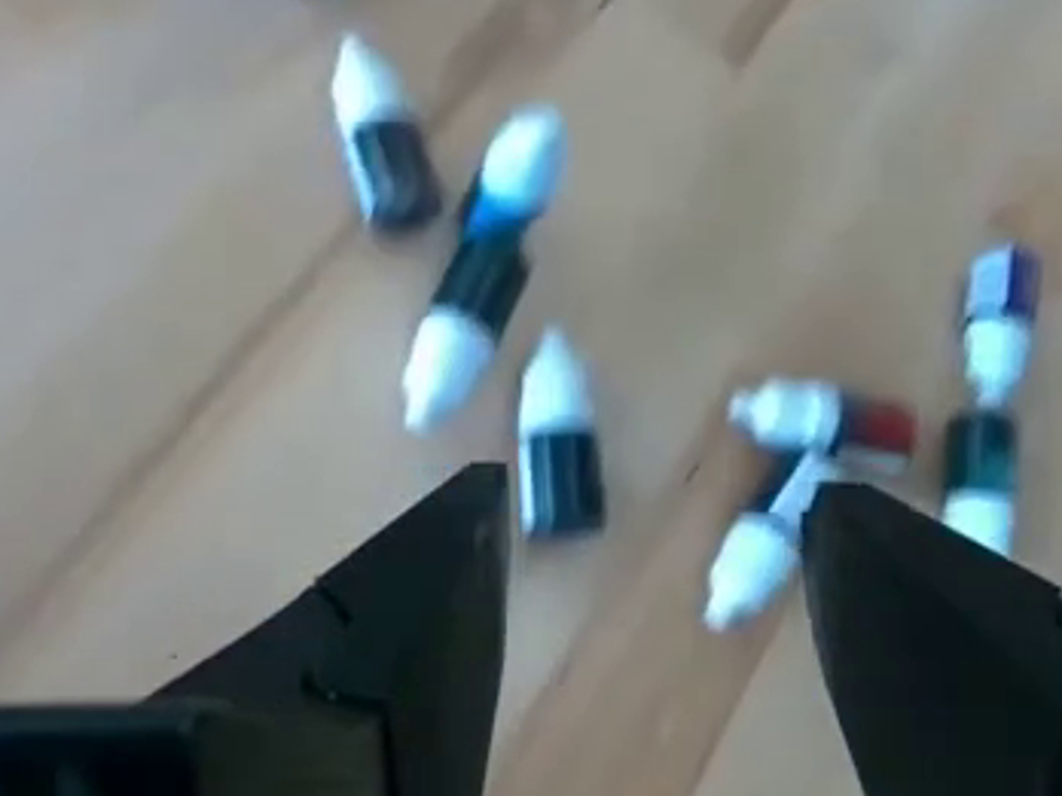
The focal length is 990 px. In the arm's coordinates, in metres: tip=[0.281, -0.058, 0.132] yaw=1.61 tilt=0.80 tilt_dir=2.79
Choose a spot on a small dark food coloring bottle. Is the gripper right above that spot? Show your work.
Small dark food coloring bottle: at (389, 163)
Going straight down, the gripper lands at: (446, 605)
Offset right in the picture ≈ -0.020 m
Offset up in the picture ≈ 0.089 m
Picture right, in the arm's axes = (cos(yaw), sin(yaw)) = (cos(1.61), sin(1.61)) = (-0.039, 0.999)
Picture up, in the arm's axes = (-sin(yaw), cos(yaw)) = (-0.999, -0.039)
Move = offset right × picture right + offset up × picture up = -0.020 × (-0.039, 0.999) + 0.089 × (-0.999, -0.039) = (-0.088, -0.023) m
New position = tip + move = (0.281, -0.058) + (-0.088, -0.023) = (0.193, -0.081) m
Distance to move = √((-0.088)² + (-0.023)²) = 0.091 m
Lined up (within 0.02 m)? 0.091 ≥ 0.02, so no
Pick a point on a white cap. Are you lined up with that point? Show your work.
White cap: at (556, 404)
Going straight down, the gripper lands at: (446, 605)
Offset right in the picture ≈ 0.019 m
Offset up in the picture ≈ 0.040 m
Picture right, in the arm's axes = (cos(yaw), sin(yaw)) = (cos(1.61), sin(1.61)) = (-0.039, 0.999)
Picture up, in the arm's axes = (-sin(yaw), cos(yaw)) = (-0.999, -0.039)
Move = offset right × picture right + offset up × picture up = 0.019 × (-0.039, 0.999) + 0.040 × (-0.999, -0.039) = (-0.041, 0.017) m
New position = tip + move = (0.281, -0.058) + (-0.041, 0.017) = (0.240, -0.041) m
Distance to move = √((-0.041)² + 0.017²) = 0.044 m
Lined up (within 0.02 m)? 0.044 ≥ 0.02, so no
